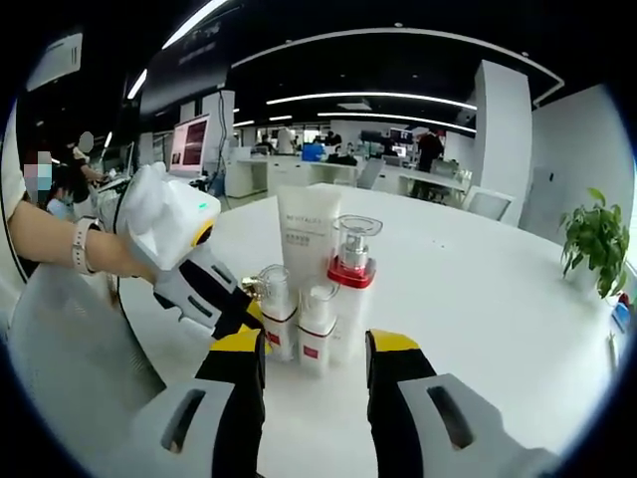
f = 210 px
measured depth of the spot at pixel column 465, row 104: 9.8 ft
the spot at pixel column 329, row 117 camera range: 15.8 ft
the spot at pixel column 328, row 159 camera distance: 8.7 ft
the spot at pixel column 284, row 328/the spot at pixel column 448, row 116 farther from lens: The spot at pixel column 448, row 116
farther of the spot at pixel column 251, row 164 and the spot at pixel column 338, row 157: The spot at pixel column 251, row 164
